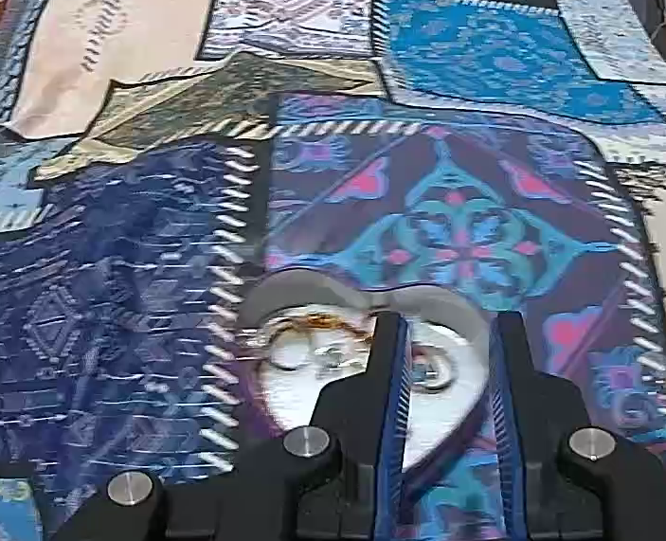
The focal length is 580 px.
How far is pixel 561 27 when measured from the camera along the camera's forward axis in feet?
1.911

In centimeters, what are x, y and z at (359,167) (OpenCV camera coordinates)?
(1.4, -5.4, 30.4)

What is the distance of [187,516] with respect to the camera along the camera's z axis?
75mm

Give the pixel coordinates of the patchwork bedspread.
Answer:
(451, 68)

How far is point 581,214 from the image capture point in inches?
11.32

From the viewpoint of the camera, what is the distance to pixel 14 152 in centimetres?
38.0

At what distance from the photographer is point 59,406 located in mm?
234

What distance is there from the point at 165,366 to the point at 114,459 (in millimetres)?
47

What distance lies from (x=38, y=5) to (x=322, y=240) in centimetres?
41.9

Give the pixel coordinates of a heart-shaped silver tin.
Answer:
(299, 388)

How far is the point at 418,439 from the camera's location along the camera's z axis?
0.198 metres

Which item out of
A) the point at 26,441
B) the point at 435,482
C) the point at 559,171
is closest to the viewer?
the point at 435,482

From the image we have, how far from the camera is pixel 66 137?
0.413 metres

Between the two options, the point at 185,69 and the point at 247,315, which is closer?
the point at 247,315

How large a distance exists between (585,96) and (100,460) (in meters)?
0.484

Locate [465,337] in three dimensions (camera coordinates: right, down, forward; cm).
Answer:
(5.2, 2.7, 22.7)

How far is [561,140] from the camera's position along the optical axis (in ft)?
1.105

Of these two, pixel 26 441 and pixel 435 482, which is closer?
pixel 435 482

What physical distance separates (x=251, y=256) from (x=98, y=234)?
80mm
